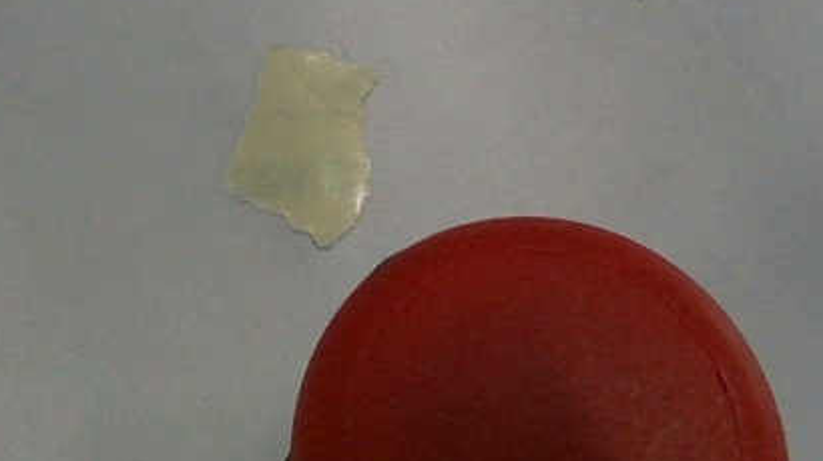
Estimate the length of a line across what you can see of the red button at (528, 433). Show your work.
Real span: about 3.7 cm
Edge pixels: (294, 433), (781, 433)
Span in the image = 781 - 294 = 487 px
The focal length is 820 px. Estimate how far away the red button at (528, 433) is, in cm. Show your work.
Distance = focal length * real span / span in the image = 820 * 3.7 / 487 = 6.2 cm
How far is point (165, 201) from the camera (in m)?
0.136
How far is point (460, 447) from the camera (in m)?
0.060
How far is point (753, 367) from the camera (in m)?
0.064
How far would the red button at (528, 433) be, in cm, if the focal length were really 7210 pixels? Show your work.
Distance = focal length * real span / span in the image = 7210 * 3.7 / 487 = 54.8 cm
